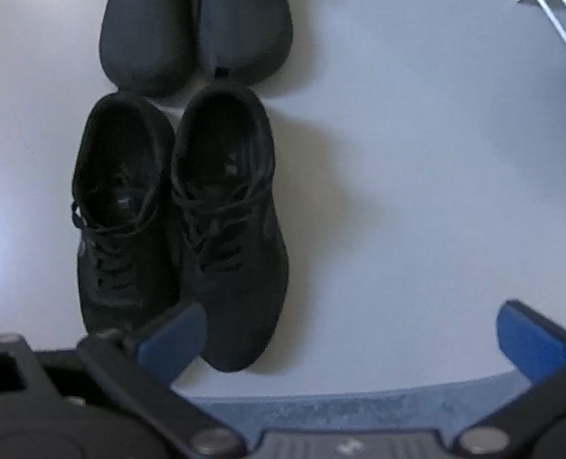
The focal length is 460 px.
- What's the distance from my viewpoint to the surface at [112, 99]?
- The distance from the camera to the surface at [112, 99] is 15.9 inches.
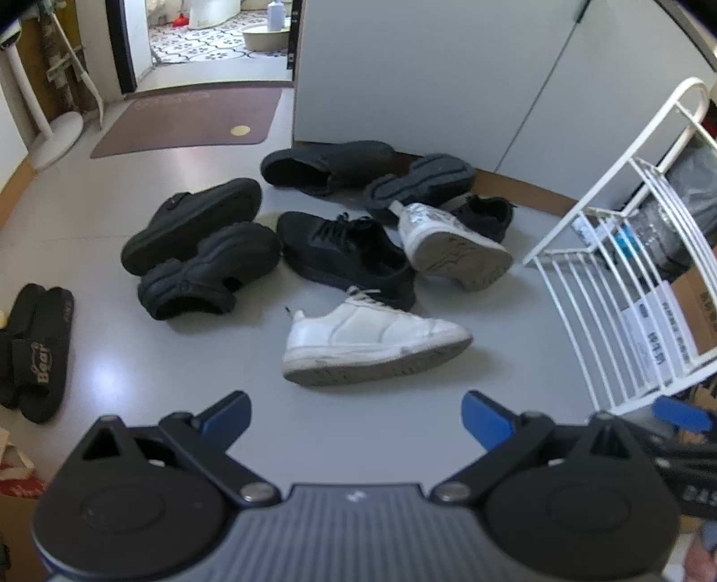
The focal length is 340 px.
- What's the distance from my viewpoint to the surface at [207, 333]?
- The distance from the camera to the surface at [207, 333] is 20.6 inches.
